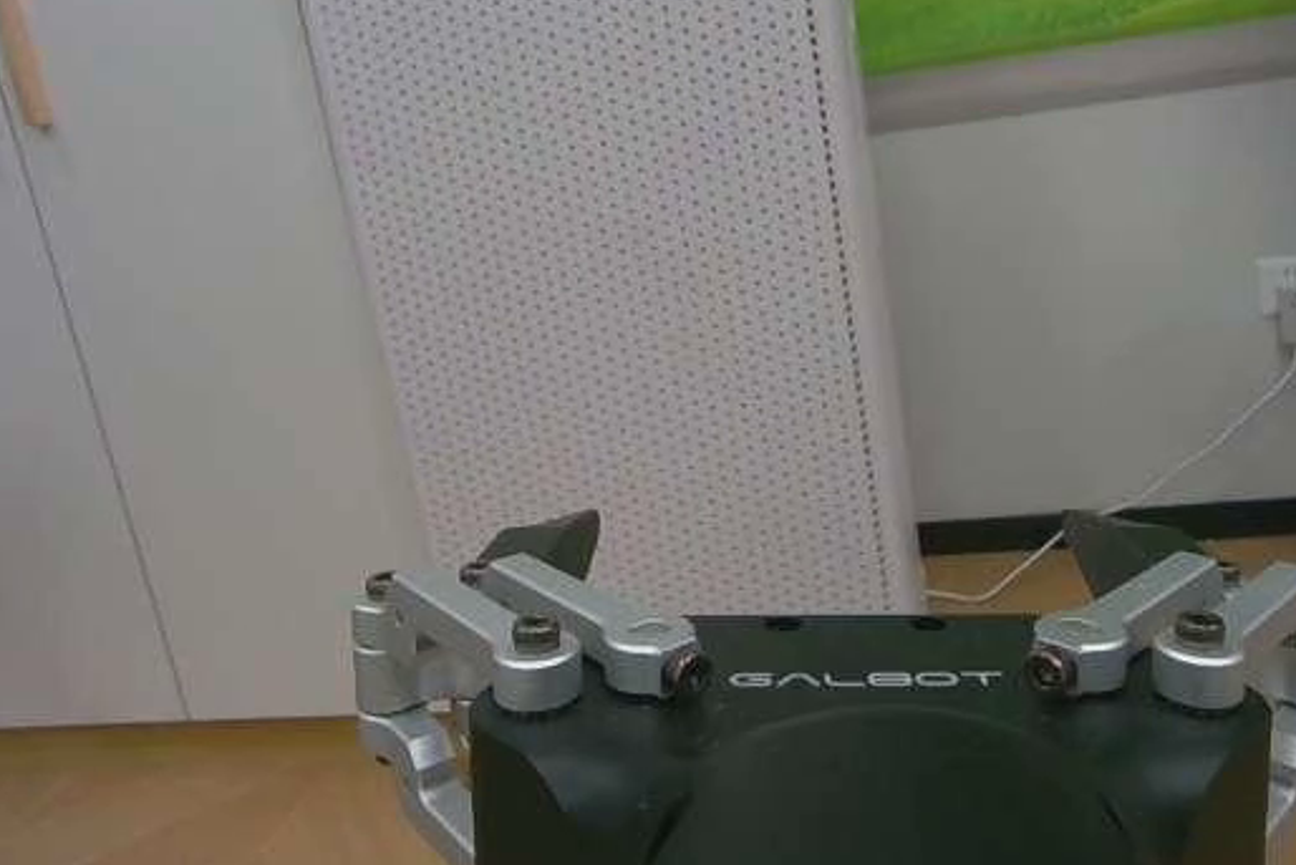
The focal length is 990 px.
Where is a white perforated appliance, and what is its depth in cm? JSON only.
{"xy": [606, 213], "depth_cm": 100.0}
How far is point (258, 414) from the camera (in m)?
1.157
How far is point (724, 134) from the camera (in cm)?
96.5
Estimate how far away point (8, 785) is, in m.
1.323
